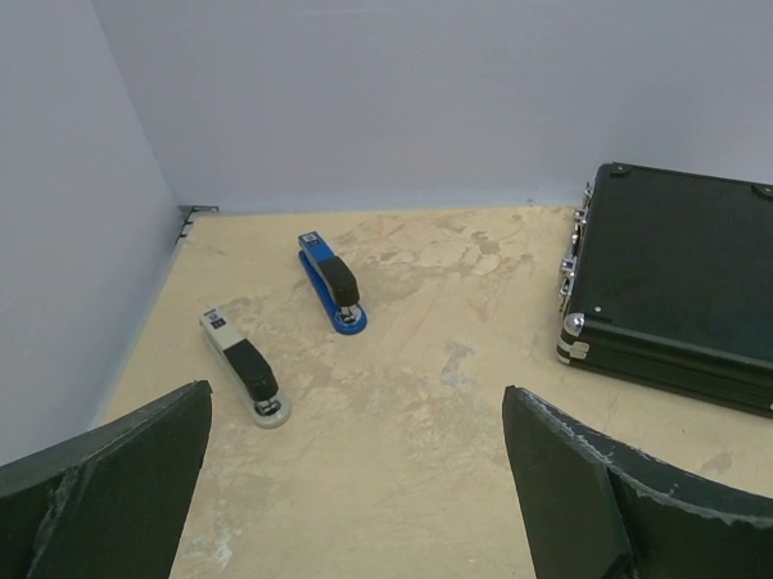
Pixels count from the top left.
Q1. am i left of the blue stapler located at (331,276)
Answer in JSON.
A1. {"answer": false}

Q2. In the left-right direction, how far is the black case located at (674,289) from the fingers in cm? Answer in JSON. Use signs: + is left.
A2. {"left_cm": -28.4}

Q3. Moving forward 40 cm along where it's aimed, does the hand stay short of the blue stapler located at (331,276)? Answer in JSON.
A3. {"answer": false}

